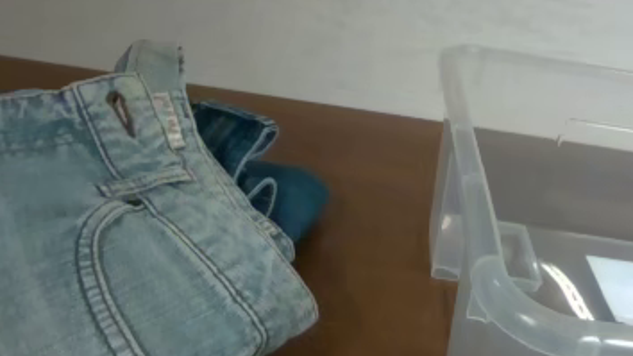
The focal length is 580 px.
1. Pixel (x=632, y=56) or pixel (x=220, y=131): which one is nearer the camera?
pixel (x=220, y=131)
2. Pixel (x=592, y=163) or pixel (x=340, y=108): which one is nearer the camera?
pixel (x=592, y=163)
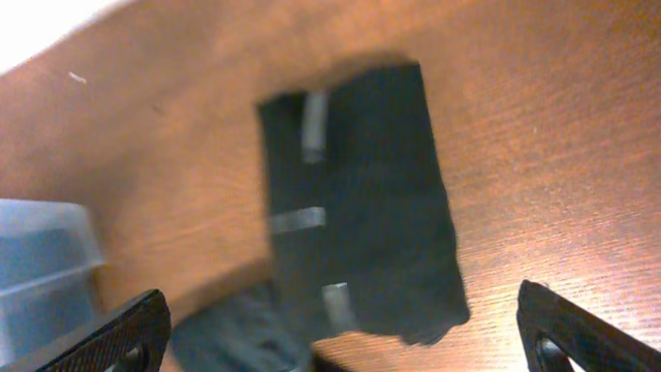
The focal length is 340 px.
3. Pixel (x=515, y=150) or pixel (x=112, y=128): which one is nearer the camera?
pixel (x=515, y=150)
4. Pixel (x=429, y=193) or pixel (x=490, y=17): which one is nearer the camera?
pixel (x=429, y=193)
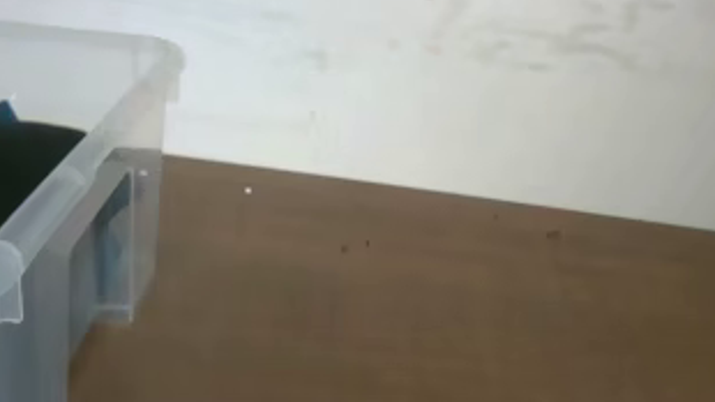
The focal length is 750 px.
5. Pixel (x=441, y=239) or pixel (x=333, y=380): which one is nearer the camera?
pixel (x=333, y=380)
